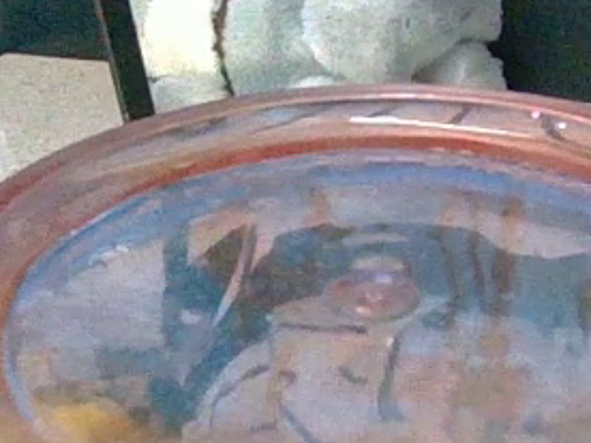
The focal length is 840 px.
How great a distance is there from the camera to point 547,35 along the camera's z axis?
1.563 ft

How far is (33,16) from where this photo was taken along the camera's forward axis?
27.66 inches

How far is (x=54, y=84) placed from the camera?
2.102 feet

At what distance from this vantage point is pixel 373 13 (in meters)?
0.40

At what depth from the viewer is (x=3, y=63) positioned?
71.0cm

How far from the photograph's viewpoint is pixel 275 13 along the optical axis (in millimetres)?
433

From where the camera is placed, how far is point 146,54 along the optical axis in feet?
1.60
